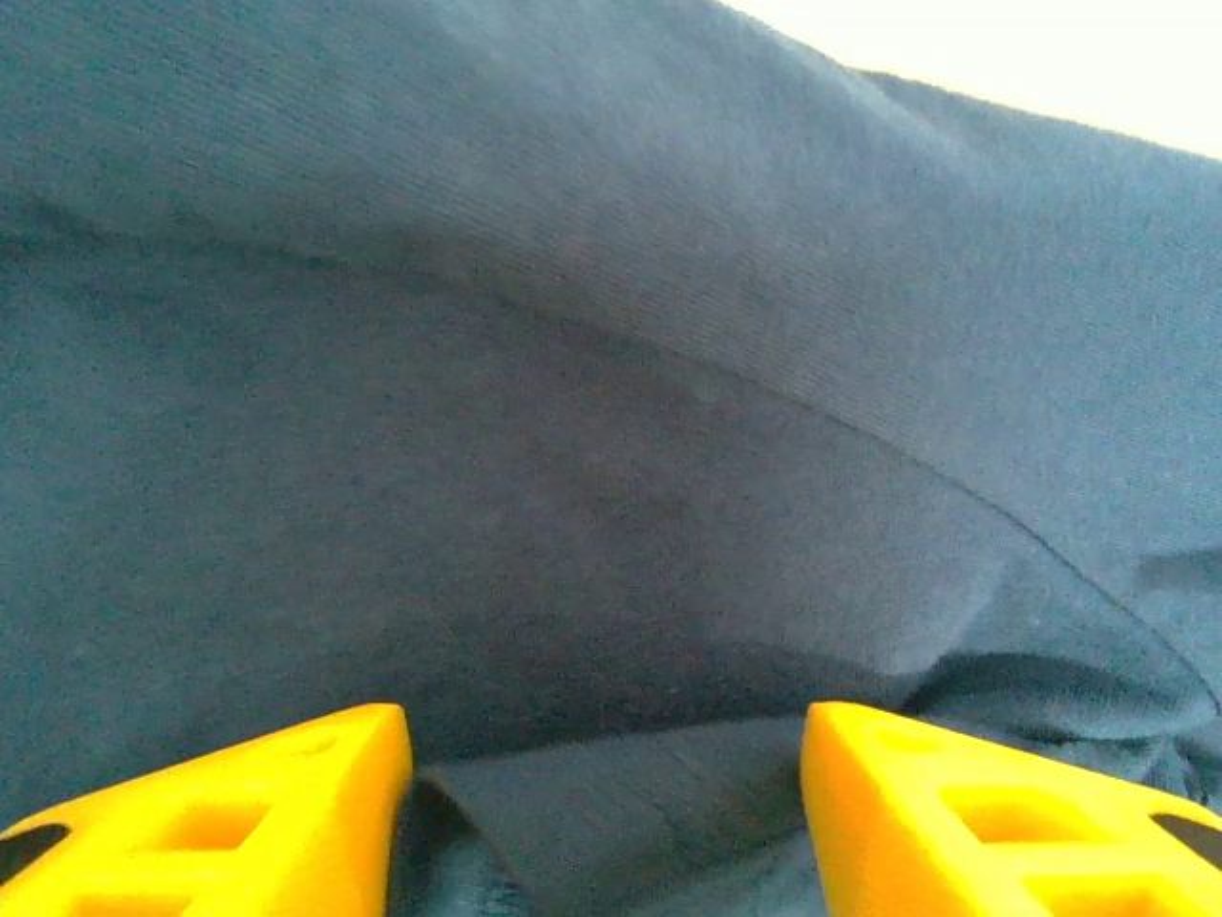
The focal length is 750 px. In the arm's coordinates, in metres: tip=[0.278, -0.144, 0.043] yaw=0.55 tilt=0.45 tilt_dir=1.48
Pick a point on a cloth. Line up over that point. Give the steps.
Cloth: pixel (587, 381)
Where the gripper would land: (606, 744)
Error right in the picture ~ 0.001 m
Error up in the picture ~ 0.045 m
Picture right, in the arm's axes = (cos(yaw), sin(yaw)) = (cos(0.55), sin(0.55)) = (0.853, 0.523)
Picture up, in the arm's axes = (-sin(yaw), cos(yaw)) = (-0.523, 0.853)
Move = error right * picture right + error up * picture up = 0.001 * (0.853, 0.523) + 0.045 * (-0.523, 0.853) = (-0.023, 0.039) m
Goal = tip + move = (0.278, -0.144) + (-0.023, 0.039) = (0.255, -0.105) m
Length of the move = sqrt((-0.023)**2 + 0.039**2) = 0.045 m
Already lined up (within 0.02 m)? 0.045 >= 0.02, so no
